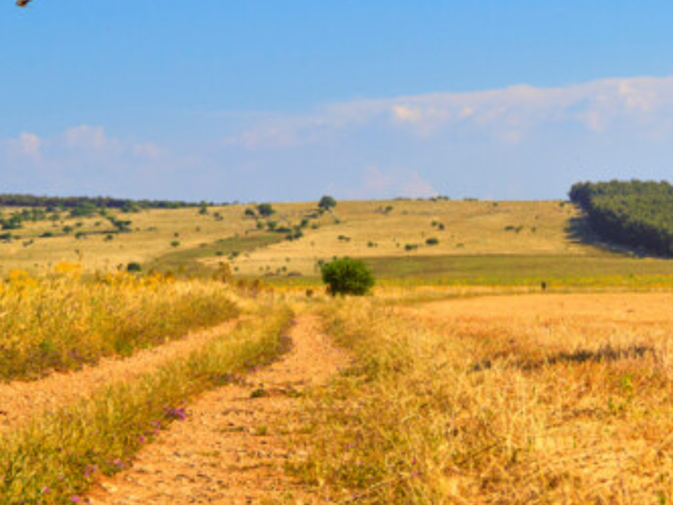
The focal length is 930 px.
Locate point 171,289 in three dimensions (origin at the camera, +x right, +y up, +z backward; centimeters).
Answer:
(-503, -112, -3013)

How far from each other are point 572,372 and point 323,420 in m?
2.56

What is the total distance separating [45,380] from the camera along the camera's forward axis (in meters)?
13.8

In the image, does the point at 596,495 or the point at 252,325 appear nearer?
the point at 596,495

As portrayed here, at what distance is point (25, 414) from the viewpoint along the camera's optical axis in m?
10.8

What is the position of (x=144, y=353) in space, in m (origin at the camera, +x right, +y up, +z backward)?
(-3.45, -1.85, -17.92)

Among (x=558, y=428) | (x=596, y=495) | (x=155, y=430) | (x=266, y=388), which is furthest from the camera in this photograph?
(x=266, y=388)

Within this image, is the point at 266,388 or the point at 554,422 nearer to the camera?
the point at 554,422

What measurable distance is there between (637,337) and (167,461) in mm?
7262

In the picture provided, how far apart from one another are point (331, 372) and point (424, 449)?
8.66 metres

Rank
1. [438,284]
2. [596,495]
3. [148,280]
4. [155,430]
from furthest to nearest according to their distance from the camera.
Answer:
1. [438,284]
2. [148,280]
3. [155,430]
4. [596,495]

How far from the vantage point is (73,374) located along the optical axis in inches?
576

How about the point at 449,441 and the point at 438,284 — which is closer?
the point at 449,441

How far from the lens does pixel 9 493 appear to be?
20.7 feet

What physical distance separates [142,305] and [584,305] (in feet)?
68.9

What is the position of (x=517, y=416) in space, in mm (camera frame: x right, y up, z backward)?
(1174, -1066, -5956)

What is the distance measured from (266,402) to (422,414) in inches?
180

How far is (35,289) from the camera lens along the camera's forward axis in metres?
18.9

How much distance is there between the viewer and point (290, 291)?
197ft

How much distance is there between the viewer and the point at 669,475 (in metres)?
4.65

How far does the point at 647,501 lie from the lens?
4.19m

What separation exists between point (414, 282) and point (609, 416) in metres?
62.3

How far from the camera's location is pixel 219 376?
548 inches
